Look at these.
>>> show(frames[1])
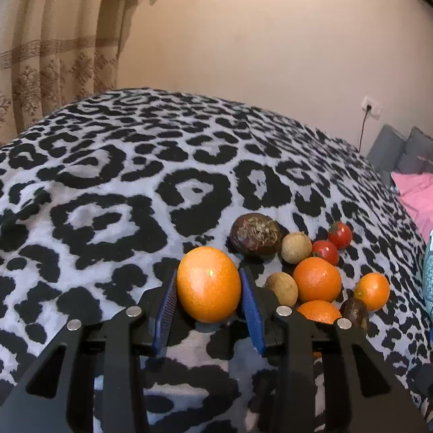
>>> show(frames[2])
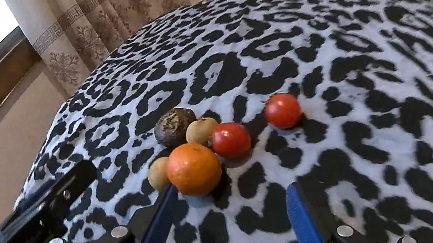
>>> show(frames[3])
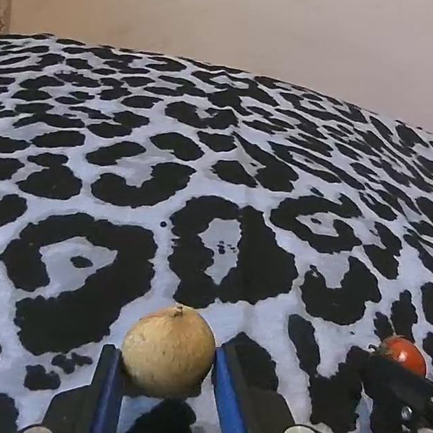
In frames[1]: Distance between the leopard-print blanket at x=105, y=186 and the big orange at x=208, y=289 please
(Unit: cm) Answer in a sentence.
Measured in 3D, the distance from the leopard-print blanket at x=105, y=186 to the big orange at x=208, y=289 is 12.9 cm.

